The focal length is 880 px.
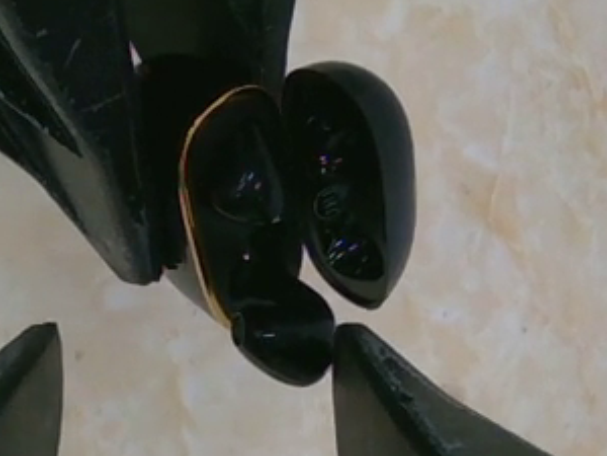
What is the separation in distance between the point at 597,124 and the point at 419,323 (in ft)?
0.518

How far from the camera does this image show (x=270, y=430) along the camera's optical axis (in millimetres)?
419

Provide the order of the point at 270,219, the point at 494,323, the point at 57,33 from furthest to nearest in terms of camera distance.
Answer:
the point at 494,323 → the point at 270,219 → the point at 57,33

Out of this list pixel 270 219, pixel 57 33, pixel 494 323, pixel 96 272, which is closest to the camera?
pixel 57 33

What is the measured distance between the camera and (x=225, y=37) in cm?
14.9

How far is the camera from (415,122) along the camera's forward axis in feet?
1.466

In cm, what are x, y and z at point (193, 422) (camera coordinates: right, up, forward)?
(-5.1, -8.9, 39.9)

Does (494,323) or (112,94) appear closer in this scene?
(112,94)

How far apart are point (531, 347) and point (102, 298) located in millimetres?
246

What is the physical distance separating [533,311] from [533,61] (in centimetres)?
13.5

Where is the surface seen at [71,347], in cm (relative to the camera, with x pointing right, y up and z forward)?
(-10.0, -5.1, 37.0)

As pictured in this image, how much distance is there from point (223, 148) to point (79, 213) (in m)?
0.037

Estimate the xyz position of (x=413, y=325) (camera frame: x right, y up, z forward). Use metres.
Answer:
(0.055, -0.049, 0.456)

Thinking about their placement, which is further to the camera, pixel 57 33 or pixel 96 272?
pixel 96 272

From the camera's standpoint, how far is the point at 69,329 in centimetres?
36.9

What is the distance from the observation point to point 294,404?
425 millimetres

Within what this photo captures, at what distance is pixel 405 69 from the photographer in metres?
0.442

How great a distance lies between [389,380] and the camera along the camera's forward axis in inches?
4.42

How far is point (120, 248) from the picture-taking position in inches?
6.22

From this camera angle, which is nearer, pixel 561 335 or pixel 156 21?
pixel 156 21

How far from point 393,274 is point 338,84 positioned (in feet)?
0.123

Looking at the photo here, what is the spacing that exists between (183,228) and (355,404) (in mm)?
45

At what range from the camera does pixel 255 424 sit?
416 millimetres
